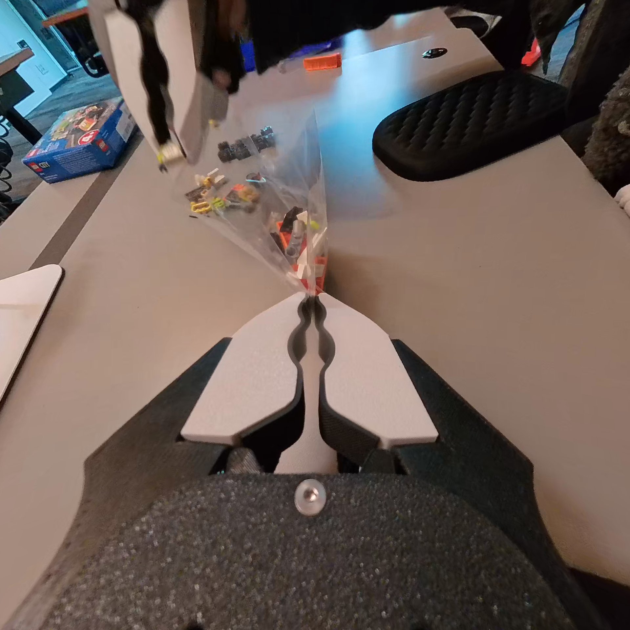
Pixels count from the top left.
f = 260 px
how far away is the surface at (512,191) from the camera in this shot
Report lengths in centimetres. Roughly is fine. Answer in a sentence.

It's 23 centimeters away.

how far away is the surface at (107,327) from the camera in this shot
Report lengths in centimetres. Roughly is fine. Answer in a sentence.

It's 26 centimeters away.

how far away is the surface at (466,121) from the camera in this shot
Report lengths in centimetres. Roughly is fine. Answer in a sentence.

It's 27 centimeters away.

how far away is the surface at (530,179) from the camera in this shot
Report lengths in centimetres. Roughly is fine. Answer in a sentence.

It's 24 centimeters away.

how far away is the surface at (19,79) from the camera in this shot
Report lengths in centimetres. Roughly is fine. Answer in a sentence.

It's 137 centimeters away.

